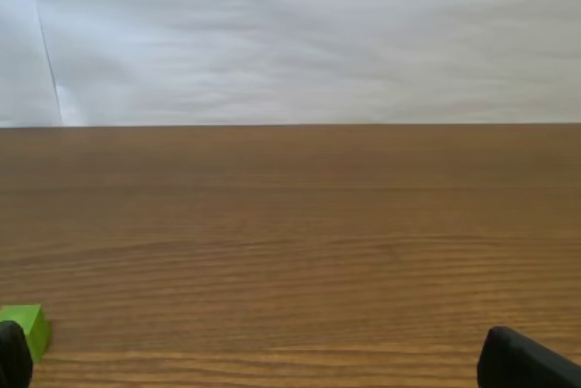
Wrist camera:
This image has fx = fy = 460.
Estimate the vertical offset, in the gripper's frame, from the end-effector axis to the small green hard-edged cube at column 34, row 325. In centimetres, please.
down 13.5 cm

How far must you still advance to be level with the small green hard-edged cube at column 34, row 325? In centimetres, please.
15.1 cm

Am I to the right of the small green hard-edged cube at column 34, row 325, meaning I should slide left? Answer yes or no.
yes

